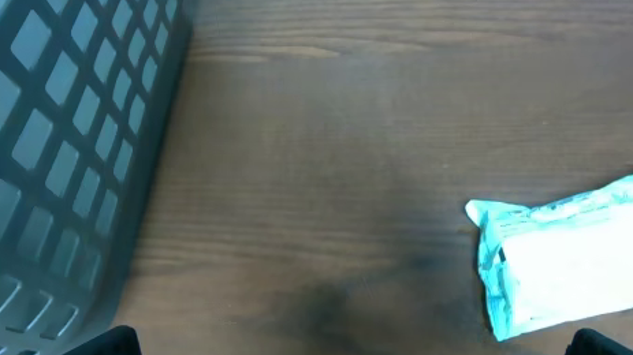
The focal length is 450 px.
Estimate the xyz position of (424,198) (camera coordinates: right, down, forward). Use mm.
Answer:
(71, 14, 287)

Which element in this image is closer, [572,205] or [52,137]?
[52,137]

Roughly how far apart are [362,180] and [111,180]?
0.155m

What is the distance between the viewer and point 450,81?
33.6 centimetres

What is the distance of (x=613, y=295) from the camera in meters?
0.221

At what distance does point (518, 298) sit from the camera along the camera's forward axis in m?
0.226

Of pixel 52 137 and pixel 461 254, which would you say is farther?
pixel 461 254

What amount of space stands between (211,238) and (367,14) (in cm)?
23.5

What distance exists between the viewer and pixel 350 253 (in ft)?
0.903

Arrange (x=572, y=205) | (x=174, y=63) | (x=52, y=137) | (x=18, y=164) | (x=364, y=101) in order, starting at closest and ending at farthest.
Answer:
(x=18, y=164) < (x=52, y=137) < (x=572, y=205) < (x=364, y=101) < (x=174, y=63)

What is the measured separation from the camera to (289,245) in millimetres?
285

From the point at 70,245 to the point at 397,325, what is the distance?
0.176m

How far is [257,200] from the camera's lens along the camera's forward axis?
12.09 inches

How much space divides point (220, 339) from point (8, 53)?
0.574ft

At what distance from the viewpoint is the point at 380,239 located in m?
0.277

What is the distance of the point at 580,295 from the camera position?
22.3cm

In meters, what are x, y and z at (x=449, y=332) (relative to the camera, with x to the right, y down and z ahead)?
(0.075, 0.087, 0.241)

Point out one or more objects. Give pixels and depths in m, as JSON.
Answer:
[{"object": "teal packet", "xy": [592, 250], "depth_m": 0.226}]
